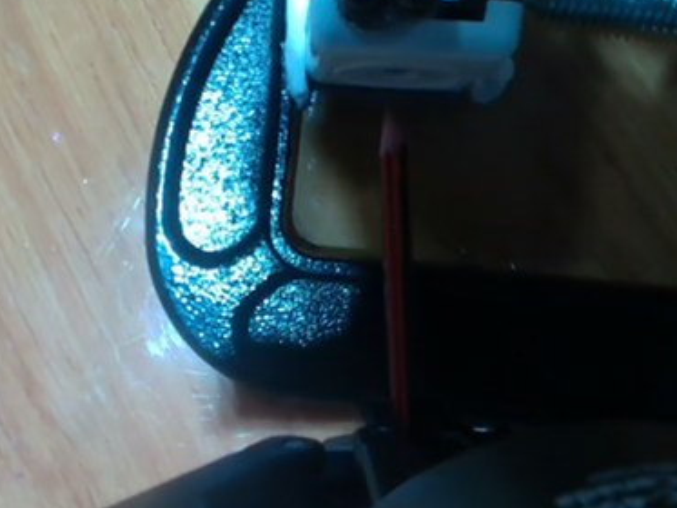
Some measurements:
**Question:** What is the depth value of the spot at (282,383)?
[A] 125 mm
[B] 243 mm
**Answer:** B

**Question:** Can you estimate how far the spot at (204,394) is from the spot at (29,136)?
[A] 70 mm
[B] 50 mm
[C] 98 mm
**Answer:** C

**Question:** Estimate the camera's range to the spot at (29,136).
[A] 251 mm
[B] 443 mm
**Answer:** A

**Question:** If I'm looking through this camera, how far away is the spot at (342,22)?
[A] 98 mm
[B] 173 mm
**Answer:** B

